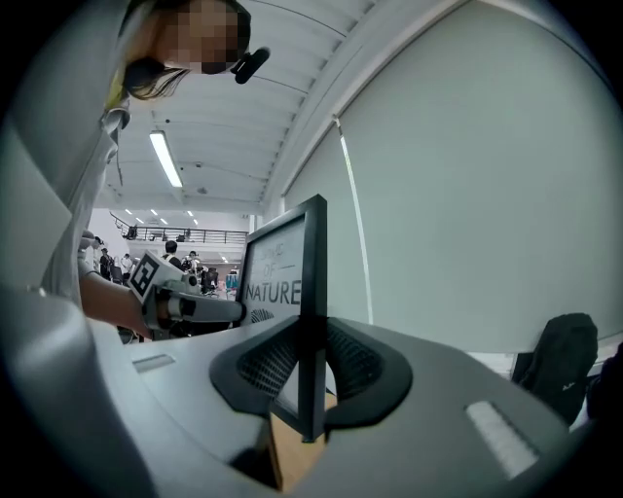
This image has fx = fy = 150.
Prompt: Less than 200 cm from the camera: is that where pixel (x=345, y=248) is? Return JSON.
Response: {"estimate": true}

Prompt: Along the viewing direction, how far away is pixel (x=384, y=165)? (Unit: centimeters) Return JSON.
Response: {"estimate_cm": 80.2}

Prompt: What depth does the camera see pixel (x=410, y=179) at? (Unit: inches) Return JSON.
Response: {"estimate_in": 25.9}

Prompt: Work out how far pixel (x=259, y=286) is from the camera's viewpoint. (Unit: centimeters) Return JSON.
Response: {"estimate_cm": 15.2}

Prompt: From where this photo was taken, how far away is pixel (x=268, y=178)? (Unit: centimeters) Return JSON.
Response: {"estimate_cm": 267.5}

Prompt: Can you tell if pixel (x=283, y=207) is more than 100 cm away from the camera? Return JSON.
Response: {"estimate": true}

